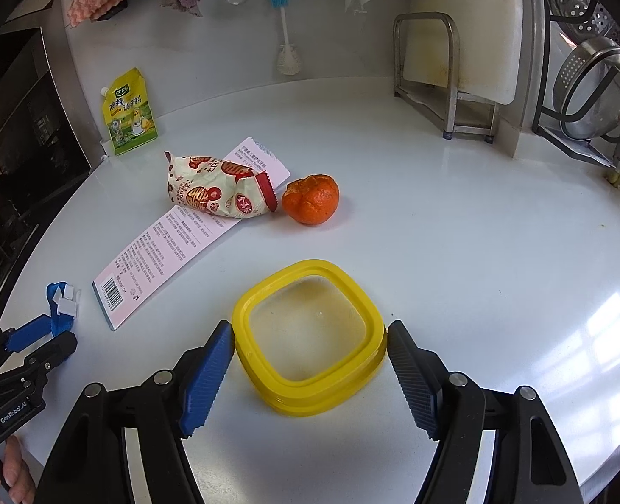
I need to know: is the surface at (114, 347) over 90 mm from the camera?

yes

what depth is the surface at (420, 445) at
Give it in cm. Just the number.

9

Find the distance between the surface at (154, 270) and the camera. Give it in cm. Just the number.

17

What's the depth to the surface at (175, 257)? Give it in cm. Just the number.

17

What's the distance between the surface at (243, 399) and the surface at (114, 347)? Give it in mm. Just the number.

106

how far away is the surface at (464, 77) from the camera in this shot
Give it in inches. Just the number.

8

